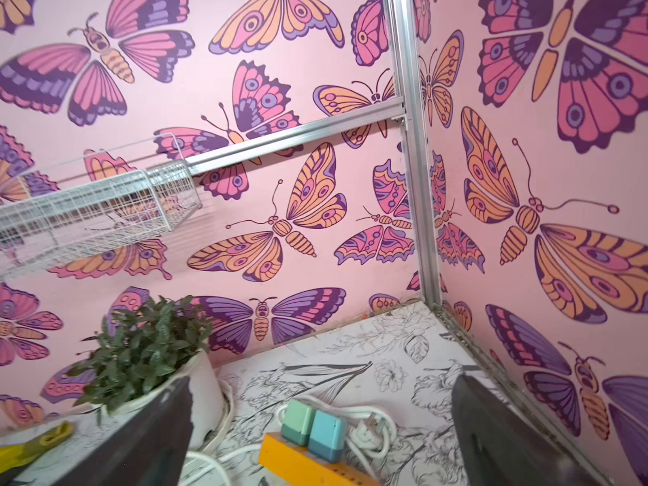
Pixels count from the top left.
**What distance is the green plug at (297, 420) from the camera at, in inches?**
Depth: 15.5 inches.

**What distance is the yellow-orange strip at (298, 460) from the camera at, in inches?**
Depth: 13.6 inches.

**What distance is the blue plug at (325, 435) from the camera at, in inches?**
Depth: 14.4 inches.

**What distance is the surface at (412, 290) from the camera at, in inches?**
Depth: 26.8 inches.

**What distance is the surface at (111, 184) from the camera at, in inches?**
Depth: 19.3 inches.

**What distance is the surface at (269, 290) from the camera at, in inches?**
Depth: 24.6 inches.

